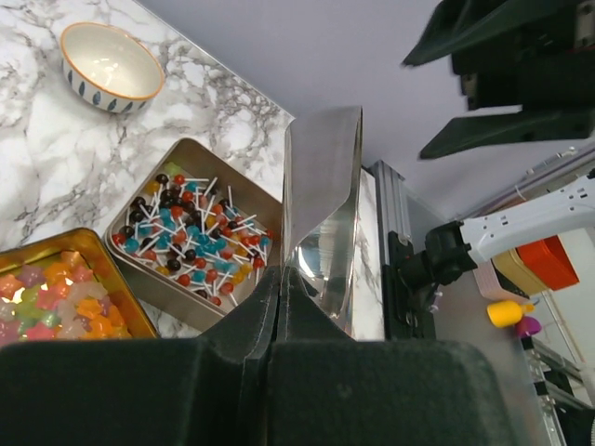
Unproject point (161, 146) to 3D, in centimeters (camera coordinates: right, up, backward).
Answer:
(-18.3, 10.7, -48.0)

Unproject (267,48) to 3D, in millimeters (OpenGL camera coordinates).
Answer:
(-61, 336, -680)

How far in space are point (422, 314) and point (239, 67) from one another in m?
0.59

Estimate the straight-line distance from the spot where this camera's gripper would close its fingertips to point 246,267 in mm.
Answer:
321

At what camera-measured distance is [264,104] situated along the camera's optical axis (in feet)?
2.24

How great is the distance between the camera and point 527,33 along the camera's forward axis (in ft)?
0.87

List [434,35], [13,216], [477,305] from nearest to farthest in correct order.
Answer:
1. [434,35]
2. [13,216]
3. [477,305]

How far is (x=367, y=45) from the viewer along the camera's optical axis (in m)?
0.66

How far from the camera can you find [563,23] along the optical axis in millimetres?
250

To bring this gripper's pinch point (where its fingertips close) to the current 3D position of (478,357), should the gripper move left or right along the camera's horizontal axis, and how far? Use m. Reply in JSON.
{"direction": "right", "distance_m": 0.022}

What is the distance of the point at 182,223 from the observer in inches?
17.18

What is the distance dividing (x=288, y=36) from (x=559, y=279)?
83.7 cm

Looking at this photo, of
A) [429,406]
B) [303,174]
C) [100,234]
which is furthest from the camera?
[100,234]

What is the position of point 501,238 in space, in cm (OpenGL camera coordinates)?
(31.2, -1.7, -55.9)

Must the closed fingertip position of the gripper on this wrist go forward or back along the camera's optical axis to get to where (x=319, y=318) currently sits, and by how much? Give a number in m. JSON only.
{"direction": "back", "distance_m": 0.059}

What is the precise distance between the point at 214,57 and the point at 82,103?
1.088 feet

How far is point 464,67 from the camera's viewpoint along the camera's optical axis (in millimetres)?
301

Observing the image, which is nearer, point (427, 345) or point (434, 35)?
point (427, 345)

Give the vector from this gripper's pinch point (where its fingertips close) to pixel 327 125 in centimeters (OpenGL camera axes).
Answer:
(1.8, 6.2, -0.7)

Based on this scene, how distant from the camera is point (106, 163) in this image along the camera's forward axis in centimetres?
41.6

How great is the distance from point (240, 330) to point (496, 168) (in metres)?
0.92

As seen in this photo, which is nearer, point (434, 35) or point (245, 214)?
point (434, 35)

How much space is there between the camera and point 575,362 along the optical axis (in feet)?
3.29

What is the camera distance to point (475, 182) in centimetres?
89.2

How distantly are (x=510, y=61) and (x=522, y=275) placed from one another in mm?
774

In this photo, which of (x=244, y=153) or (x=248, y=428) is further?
(x=244, y=153)

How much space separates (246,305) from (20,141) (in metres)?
0.39
